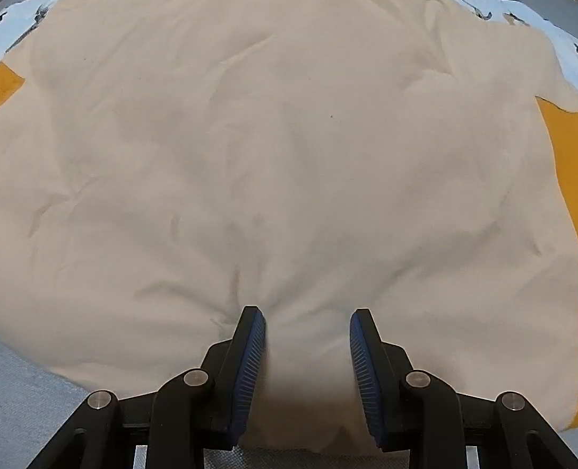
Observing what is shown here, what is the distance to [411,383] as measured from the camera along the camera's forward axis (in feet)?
0.25

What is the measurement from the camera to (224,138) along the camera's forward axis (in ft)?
0.53

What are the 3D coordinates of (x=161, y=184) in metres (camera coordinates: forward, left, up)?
(0.154, 0.064, 0.025)

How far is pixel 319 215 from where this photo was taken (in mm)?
144

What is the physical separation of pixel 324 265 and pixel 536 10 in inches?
27.48

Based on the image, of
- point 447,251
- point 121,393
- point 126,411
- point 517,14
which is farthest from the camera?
point 517,14

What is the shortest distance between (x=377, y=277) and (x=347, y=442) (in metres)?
0.07

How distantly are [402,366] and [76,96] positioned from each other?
0.25 meters

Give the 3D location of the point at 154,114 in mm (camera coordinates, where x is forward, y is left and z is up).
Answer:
(170, 79, 69)

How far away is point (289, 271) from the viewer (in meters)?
0.14

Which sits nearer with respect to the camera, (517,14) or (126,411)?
(126,411)

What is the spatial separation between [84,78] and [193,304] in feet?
0.63

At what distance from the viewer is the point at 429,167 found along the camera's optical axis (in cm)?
15.2

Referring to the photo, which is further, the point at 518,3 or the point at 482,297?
the point at 518,3

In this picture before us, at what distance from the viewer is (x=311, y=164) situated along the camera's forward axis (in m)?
0.15

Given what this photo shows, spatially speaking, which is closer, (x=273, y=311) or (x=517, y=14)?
(x=273, y=311)

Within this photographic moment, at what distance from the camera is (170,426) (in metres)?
0.06

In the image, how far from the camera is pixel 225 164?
156 millimetres

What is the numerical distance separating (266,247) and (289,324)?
3.4 cm

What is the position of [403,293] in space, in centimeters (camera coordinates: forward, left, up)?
(13.5, -5.0, -2.6)

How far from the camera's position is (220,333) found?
128 millimetres

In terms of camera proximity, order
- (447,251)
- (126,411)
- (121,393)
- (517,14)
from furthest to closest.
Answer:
1. (517,14)
2. (447,251)
3. (121,393)
4. (126,411)

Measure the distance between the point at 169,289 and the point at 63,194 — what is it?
9.2 cm
